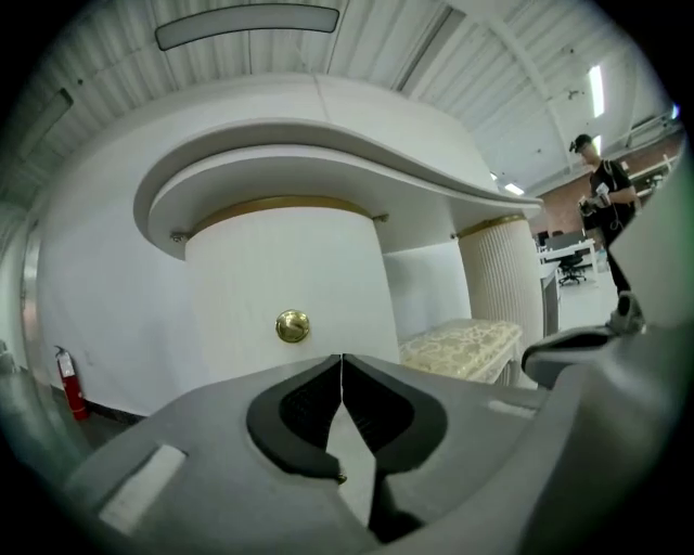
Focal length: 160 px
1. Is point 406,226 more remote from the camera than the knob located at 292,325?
yes
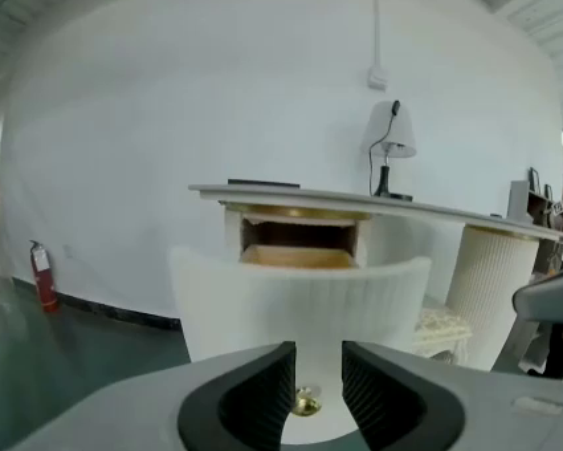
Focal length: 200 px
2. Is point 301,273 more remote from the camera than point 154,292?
no
